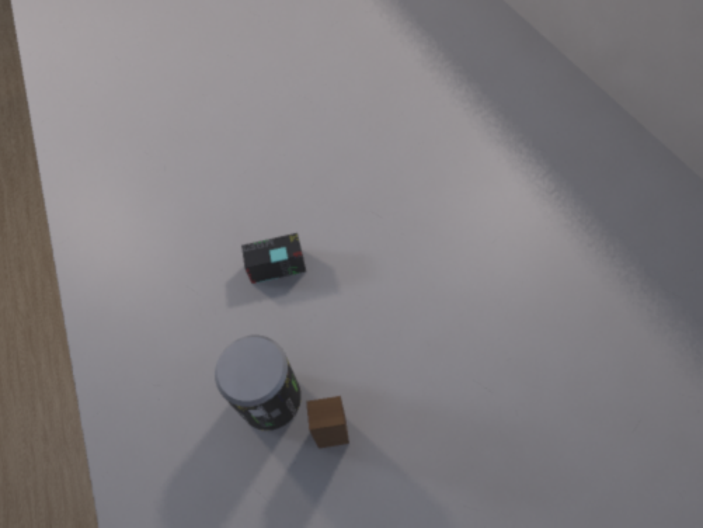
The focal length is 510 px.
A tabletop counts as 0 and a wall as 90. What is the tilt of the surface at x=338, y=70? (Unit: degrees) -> 0°.
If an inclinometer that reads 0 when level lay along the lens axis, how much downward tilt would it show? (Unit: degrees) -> 59°.
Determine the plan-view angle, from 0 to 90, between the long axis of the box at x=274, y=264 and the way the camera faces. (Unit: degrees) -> 81°.
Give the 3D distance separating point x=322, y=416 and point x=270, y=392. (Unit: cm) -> 5.6 centimeters.
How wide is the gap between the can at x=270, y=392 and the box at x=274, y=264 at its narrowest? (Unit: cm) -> 12.3 centimeters.
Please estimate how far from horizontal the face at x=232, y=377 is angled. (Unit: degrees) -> 0°.
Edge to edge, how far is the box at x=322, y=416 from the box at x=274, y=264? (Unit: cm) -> 19.9 centimeters.
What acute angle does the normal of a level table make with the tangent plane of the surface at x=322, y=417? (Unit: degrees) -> 90°.
